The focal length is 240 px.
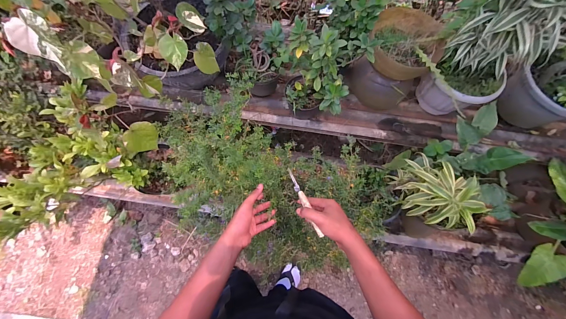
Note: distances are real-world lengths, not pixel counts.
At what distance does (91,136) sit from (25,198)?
0.227m

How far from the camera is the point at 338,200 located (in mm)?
714

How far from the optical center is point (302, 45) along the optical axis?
2.257ft

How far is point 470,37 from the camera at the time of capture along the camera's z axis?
692mm

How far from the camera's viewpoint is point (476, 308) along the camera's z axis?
1.385 meters

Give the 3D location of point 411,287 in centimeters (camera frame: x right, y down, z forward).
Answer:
(76.3, 75.8, 142.7)

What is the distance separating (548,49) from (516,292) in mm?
1507

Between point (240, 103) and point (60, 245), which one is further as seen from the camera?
point (60, 245)

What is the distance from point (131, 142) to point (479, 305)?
6.300 feet

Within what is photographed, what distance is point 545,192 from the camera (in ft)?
3.829

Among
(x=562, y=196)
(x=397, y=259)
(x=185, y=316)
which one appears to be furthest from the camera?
(x=397, y=259)

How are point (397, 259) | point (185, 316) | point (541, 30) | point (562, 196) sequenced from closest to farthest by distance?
point (185, 316), point (541, 30), point (562, 196), point (397, 259)

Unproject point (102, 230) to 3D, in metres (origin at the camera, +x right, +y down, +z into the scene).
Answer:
(-1.161, 0.459, 1.545)

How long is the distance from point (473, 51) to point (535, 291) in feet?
5.201

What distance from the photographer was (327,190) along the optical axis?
0.699 metres

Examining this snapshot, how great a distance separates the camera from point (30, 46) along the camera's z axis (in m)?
0.423

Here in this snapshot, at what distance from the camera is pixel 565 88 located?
836 millimetres

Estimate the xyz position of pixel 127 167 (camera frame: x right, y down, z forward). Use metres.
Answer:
(-0.460, 0.025, 0.709)

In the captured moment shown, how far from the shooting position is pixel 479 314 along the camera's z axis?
1.377 meters

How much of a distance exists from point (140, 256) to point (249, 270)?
69.3 cm

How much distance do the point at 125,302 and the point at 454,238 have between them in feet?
6.002

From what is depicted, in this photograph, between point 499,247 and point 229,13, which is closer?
point 229,13
